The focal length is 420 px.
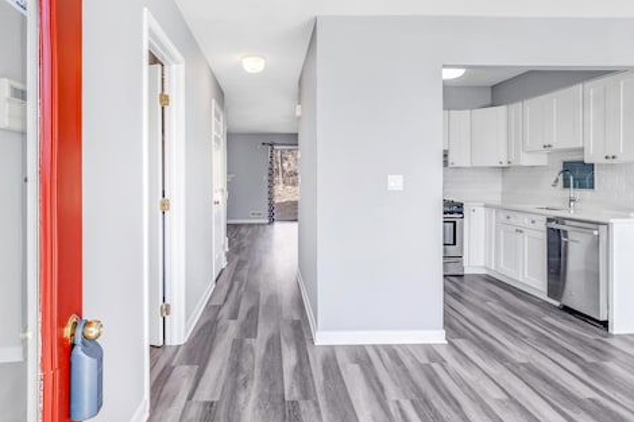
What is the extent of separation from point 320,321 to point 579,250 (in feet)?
7.79

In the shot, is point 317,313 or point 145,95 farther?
point 317,313

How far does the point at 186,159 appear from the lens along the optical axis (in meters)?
3.22

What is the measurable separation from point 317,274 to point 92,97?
2.11 meters

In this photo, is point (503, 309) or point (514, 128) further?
point (514, 128)

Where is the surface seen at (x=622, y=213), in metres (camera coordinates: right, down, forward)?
(2.75, 0.02, 3.95)

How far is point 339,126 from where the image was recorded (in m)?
3.15

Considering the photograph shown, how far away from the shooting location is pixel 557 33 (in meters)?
3.28

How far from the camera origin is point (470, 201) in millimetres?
5665

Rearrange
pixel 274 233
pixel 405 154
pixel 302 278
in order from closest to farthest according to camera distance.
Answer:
pixel 405 154
pixel 302 278
pixel 274 233

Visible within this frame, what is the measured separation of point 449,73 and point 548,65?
1268 millimetres

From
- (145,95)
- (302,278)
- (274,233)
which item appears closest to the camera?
(145,95)

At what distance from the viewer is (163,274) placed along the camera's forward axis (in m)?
3.00

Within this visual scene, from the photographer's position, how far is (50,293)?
2.36 feet

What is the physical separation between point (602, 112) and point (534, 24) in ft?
4.24

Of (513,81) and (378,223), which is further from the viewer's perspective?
(513,81)

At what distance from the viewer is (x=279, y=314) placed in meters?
3.79

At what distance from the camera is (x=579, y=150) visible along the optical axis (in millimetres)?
4534

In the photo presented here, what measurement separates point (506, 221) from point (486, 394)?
2.89 meters

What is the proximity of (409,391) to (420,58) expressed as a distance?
2327 millimetres

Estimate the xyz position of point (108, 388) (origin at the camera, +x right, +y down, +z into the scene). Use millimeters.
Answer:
(-839, 715, 1637)

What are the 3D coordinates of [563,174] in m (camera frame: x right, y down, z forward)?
(2.70, -0.41, 4.78)

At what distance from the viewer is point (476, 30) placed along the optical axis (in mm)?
3237
